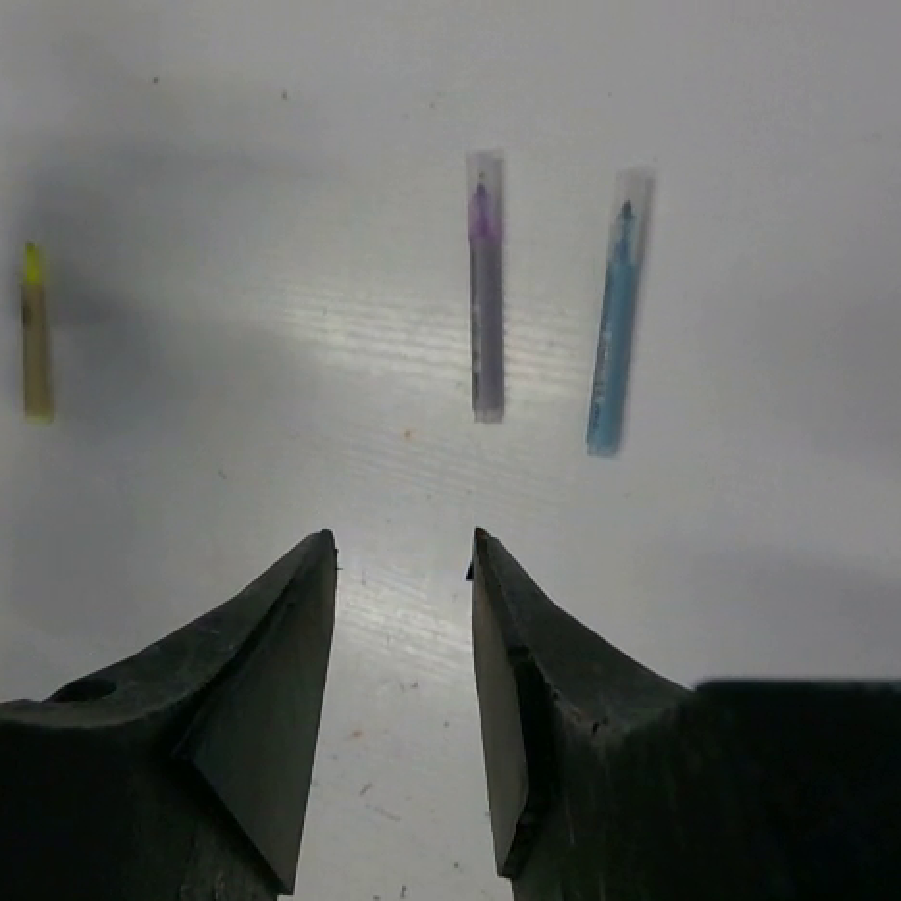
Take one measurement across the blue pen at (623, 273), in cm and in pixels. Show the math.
Physical size ≈ 11.9 cm
Opposite edges: (602, 454), (635, 171)
Size in the image = √((635 - 602)² + (454 - 171)²) = 285 px
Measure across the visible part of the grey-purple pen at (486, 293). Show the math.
Physical size ≈ 12.0 cm
Opposite edges: (486, 153), (486, 420)
Size in the image = 420 - 153 = 267 px
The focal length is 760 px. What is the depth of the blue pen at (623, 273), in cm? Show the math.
Distance from the camera = focal length × physical size / size in the image = 760 × 11.9 / 285 = 31.7 cm
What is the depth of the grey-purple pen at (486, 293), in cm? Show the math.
Distance from the camera = focal length × physical size / size in the image = 760 × 12.0 / 267 = 34.2 cm
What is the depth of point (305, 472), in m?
0.379
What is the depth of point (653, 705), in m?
0.069
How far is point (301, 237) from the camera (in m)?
0.375
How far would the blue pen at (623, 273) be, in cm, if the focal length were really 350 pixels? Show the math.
Distance from the camera = focal length × physical size / size in the image = 350 × 11.9 / 285 = 14.6 cm
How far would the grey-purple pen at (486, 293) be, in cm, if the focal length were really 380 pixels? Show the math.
Distance from the camera = focal length × physical size / size in the image = 380 × 12.0 / 267 = 17.1 cm
